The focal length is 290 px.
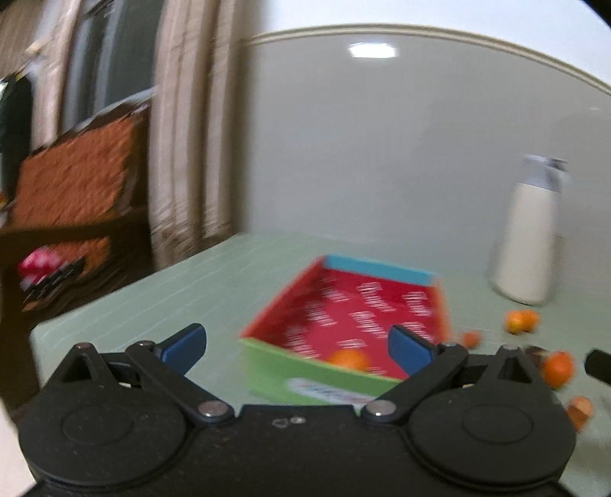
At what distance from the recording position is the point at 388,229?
0.61 meters

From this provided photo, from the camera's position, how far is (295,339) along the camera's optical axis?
0.31 m

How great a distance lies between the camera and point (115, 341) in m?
0.26

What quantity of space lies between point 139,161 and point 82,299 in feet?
1.30

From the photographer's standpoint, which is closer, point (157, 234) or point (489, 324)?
point (489, 324)

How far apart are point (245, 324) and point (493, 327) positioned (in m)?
0.35

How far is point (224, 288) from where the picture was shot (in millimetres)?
415

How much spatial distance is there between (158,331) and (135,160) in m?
0.58

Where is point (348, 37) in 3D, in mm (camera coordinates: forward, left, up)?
(509, -112, 512)

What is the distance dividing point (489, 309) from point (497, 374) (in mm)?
407

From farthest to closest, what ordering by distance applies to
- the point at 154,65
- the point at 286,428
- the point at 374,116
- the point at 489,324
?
1. the point at 154,65
2. the point at 374,116
3. the point at 489,324
4. the point at 286,428

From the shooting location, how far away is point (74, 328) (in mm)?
264

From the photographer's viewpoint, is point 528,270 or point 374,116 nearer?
point 528,270

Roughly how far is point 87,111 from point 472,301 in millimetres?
1899

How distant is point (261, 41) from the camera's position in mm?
582

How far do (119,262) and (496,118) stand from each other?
0.99 meters

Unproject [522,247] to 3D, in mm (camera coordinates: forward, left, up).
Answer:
(381, -384, 19)

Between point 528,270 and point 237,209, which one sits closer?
point 528,270

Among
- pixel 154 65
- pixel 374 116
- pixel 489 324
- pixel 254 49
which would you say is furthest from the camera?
pixel 154 65

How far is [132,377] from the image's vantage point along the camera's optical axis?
0.08 m

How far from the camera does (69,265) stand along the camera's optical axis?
61.5 cm

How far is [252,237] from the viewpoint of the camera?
26.65 inches

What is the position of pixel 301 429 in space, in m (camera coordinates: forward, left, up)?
(0.054, 0.000, -0.037)
